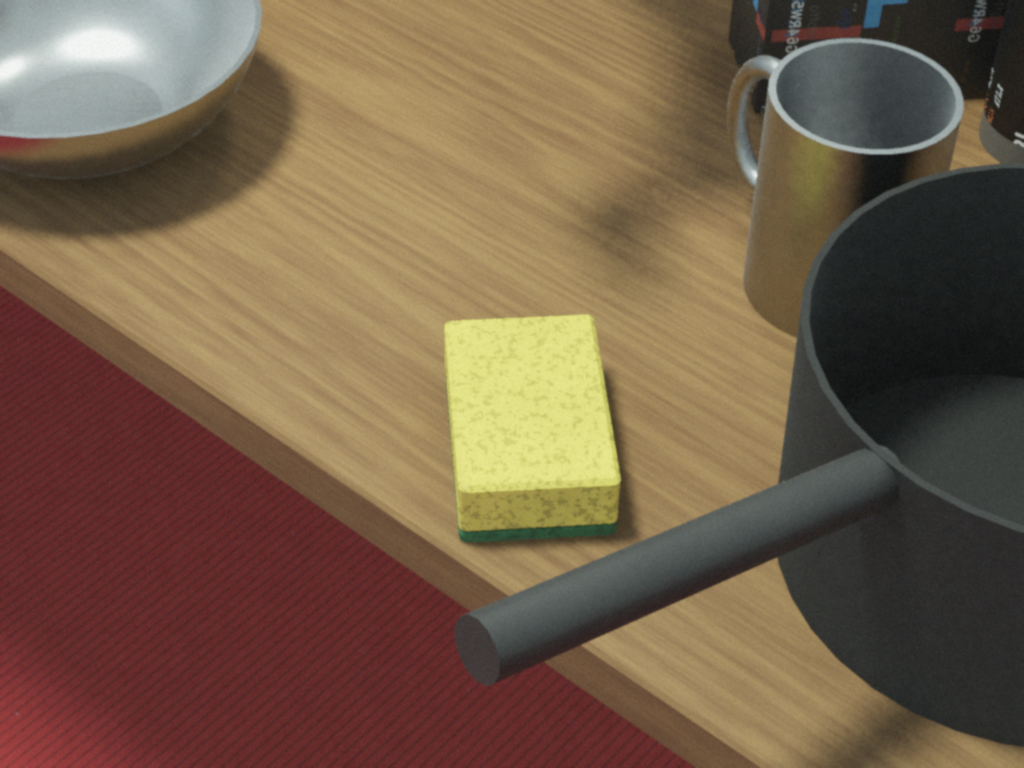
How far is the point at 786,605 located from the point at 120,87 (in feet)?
1.460

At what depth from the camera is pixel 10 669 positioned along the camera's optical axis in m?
1.486

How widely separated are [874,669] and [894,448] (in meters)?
0.122

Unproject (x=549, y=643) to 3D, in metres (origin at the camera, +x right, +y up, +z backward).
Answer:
(0.011, -0.076, -0.556)

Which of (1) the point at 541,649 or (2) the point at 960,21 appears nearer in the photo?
(1) the point at 541,649

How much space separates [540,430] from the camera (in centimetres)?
75.8

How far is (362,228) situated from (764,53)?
0.714 ft

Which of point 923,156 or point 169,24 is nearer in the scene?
point 923,156

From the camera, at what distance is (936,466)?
787 mm

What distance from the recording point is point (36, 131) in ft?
3.073

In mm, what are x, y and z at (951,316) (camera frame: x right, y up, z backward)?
(184, 28, -800)

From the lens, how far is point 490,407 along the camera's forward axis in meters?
0.767

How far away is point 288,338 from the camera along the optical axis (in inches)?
33.11

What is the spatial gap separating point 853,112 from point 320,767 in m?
0.766

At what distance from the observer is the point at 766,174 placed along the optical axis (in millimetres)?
812

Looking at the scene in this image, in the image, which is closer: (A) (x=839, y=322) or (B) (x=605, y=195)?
(A) (x=839, y=322)

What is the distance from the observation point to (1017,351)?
81.5 centimetres
